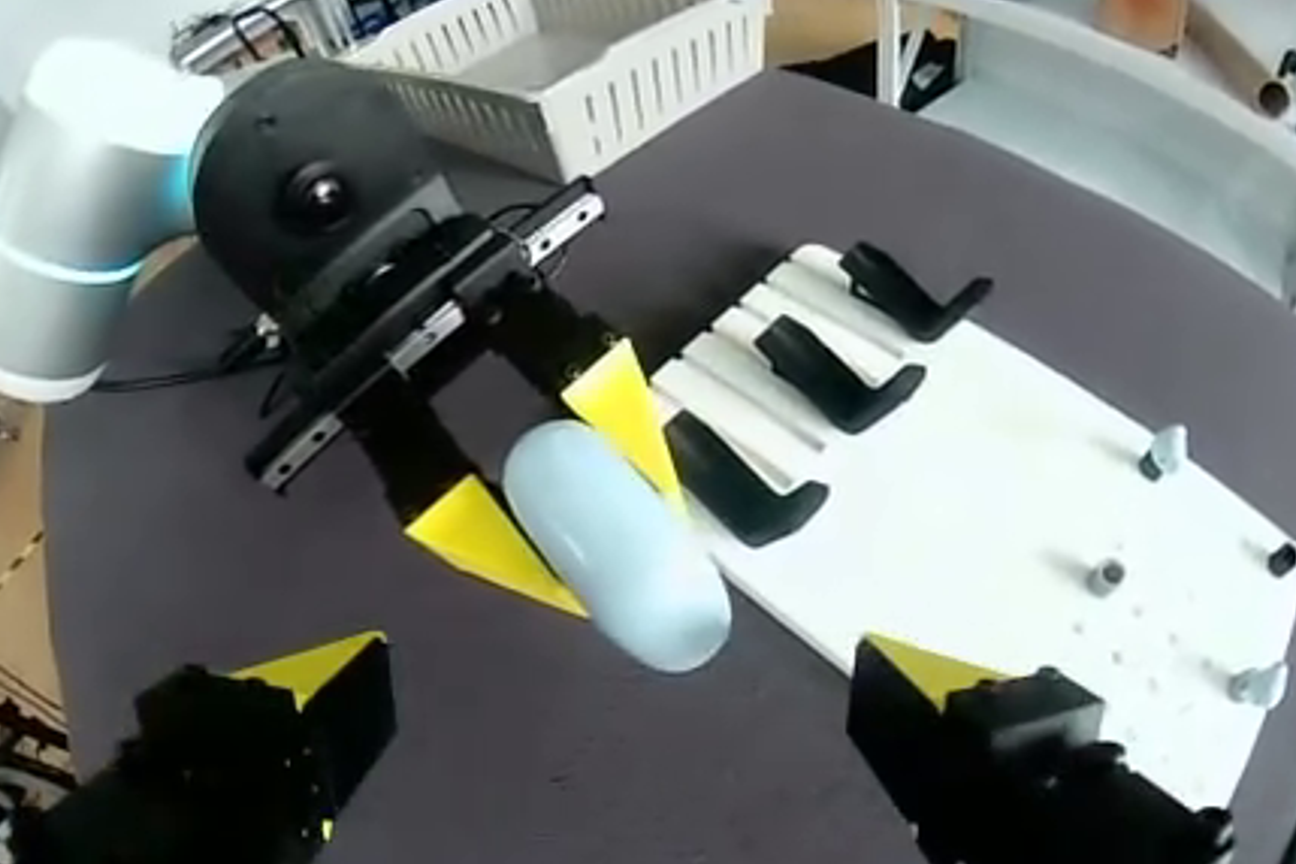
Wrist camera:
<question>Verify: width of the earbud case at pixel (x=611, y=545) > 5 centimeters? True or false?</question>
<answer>False</answer>
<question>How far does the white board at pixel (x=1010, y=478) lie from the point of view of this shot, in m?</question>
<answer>Maybe 0.214 meters.</answer>
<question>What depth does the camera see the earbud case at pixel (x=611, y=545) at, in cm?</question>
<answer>Looks like 10.5 centimeters.</answer>
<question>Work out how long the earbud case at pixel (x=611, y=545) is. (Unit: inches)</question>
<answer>I'd put the earbud case at pixel (x=611, y=545) at 2.1 inches.</answer>
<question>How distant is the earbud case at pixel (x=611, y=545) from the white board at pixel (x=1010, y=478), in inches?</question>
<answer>Looks like 7.2 inches.</answer>
